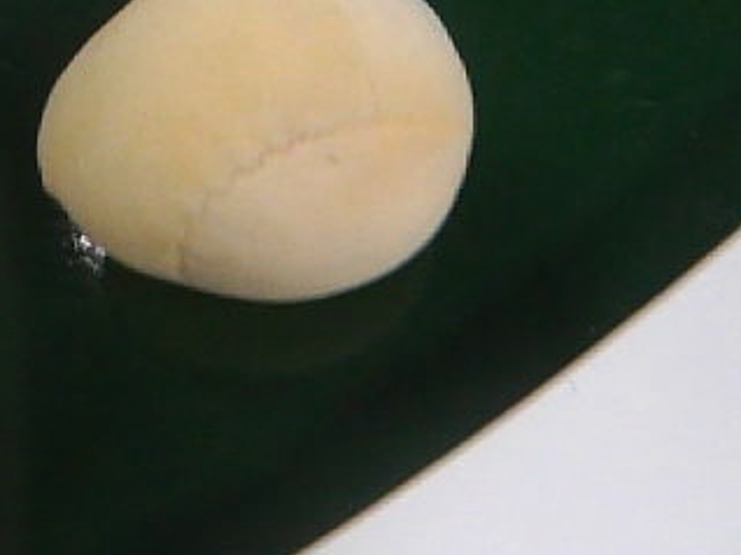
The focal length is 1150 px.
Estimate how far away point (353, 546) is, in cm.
25.3
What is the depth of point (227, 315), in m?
0.277
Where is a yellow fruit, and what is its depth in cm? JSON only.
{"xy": [259, 117], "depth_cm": 22.2}
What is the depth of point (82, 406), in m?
0.273
